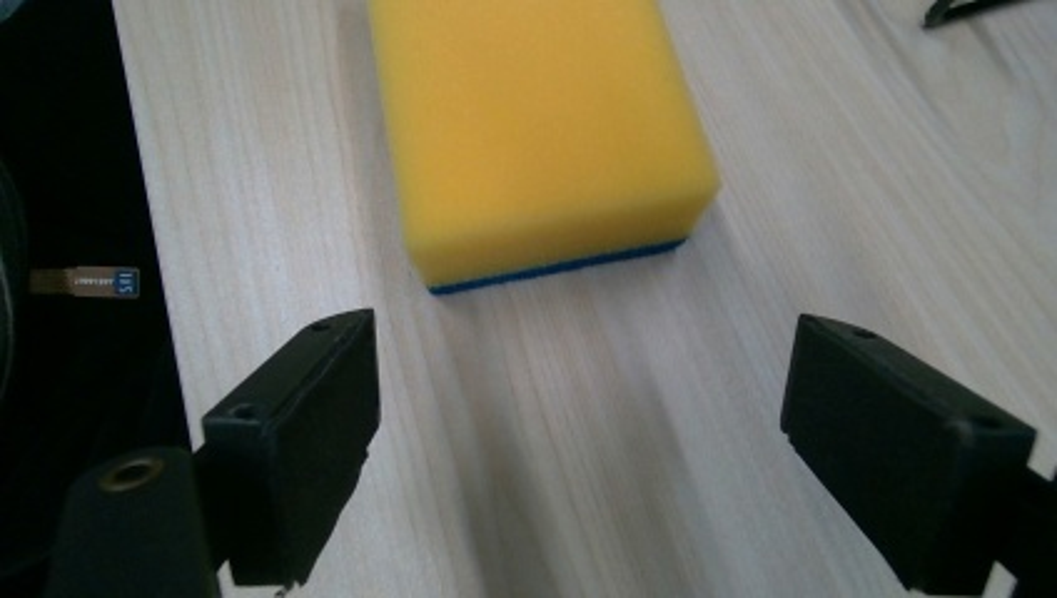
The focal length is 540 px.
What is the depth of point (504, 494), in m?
0.132
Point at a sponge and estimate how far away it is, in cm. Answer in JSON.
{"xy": [557, 168], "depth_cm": 11.8}
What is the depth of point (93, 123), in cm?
26.0
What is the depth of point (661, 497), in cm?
13.2
